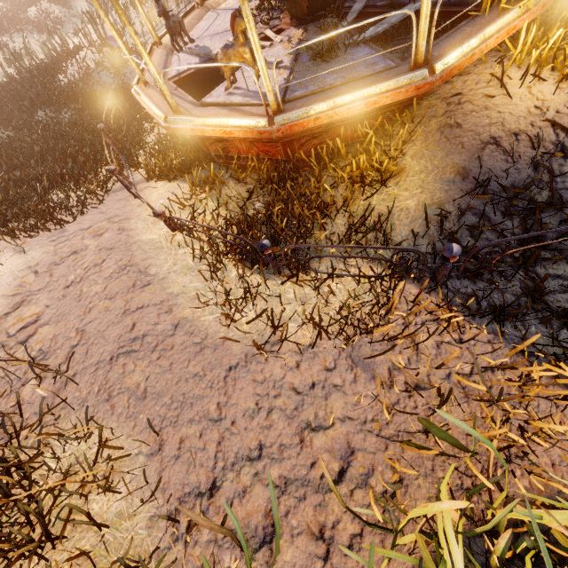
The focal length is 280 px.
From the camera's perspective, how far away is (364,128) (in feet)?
14.3

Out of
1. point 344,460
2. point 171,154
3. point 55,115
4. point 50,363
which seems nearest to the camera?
point 344,460

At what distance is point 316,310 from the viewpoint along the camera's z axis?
3510mm

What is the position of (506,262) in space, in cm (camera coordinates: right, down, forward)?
(229, -22, 292)

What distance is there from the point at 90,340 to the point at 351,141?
15.4ft

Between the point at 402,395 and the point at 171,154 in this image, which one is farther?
the point at 171,154

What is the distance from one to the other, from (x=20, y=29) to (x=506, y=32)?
79.1ft

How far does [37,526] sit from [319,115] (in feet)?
17.1

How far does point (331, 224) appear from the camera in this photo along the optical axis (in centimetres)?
424

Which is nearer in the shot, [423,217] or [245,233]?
[423,217]

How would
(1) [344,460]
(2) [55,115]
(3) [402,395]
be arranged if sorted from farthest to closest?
(2) [55,115], (3) [402,395], (1) [344,460]

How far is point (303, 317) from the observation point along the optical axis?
3.38m

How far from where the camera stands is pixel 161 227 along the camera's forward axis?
15.5ft

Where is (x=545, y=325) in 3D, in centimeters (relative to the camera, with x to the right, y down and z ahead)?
(256, 40, 278)

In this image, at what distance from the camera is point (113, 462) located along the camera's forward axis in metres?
2.66

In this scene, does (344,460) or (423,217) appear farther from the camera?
(423,217)

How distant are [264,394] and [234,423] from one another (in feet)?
1.28

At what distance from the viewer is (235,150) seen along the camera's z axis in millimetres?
5145

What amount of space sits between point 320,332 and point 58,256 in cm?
463

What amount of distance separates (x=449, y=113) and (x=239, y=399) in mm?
4515

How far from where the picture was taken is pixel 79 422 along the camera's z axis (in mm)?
2920

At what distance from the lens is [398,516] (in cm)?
227

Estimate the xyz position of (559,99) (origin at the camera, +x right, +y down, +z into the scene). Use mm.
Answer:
(3265, -2182, 3365)
